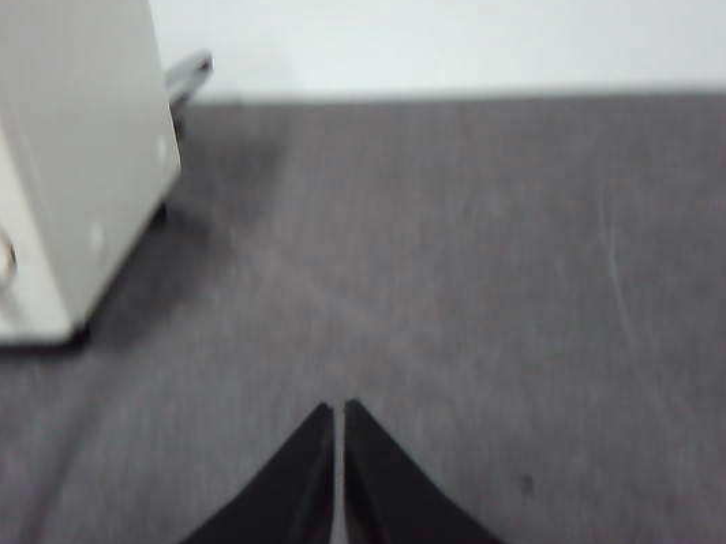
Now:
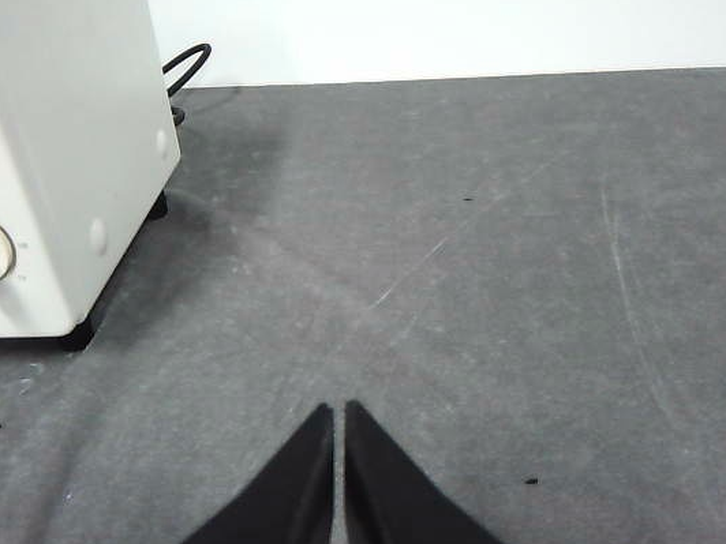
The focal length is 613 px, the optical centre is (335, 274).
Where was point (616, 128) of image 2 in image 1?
[612, 144]
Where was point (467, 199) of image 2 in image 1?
[465, 211]
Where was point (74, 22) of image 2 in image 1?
[80, 29]
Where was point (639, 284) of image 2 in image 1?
[635, 294]
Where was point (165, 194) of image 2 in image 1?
[165, 203]
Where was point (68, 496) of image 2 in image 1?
[64, 495]
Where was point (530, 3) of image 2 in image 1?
[528, 22]
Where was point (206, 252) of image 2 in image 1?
[206, 260]
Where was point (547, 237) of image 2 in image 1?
[544, 249]
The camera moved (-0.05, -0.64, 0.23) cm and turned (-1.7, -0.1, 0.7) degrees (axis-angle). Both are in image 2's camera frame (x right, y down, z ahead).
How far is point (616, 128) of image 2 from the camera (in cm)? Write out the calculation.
Match in image 1: (612, 144)
Lens distortion: small
With the camera's turn undone = (612, 144) rotated by (1.7, 0.1, -0.7) degrees = (613, 121)
Disparity in y = 121 - 128 = -7 px, too small to triangulate
Depth by eye ≈ 54.6 cm
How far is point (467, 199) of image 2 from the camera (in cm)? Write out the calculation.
Match in image 1: (465, 211)
Lens distortion: small
With the camera's turn undone = (465, 211) rotated by (1.7, 0.1, -0.7) degrees = (466, 191)
Disparity in y = 191 - 199 = -8 px, too small to triangulate
Depth by eye ≈ 45.2 cm
